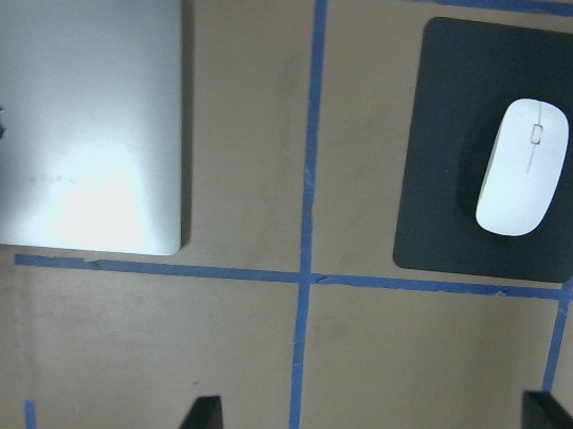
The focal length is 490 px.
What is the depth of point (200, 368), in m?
0.450
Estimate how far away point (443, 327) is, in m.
0.450
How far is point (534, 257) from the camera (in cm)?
43.7
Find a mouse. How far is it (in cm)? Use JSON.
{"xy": [524, 180], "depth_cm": 39.7}
